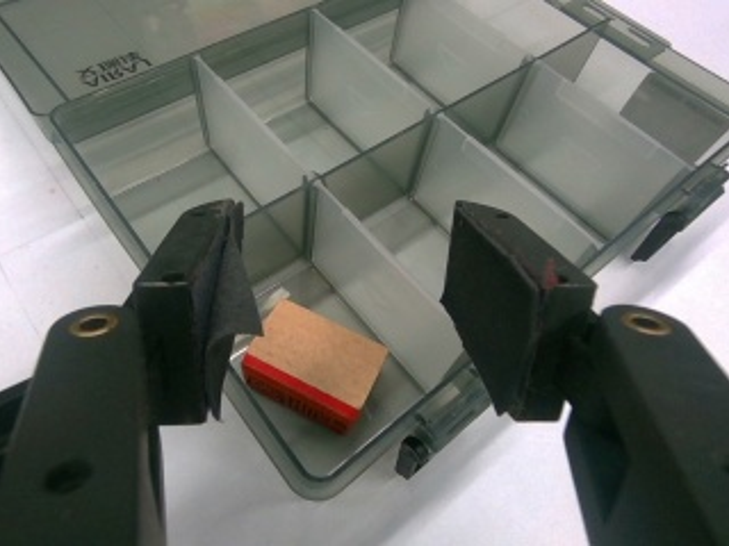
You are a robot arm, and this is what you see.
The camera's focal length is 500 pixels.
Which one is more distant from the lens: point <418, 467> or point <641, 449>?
point <418, 467>
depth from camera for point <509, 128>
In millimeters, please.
198
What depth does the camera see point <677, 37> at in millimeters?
277
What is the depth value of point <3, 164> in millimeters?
173
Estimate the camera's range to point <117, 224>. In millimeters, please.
122
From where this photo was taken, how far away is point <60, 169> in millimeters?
175
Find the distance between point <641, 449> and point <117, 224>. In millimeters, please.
119
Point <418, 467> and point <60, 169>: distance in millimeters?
163
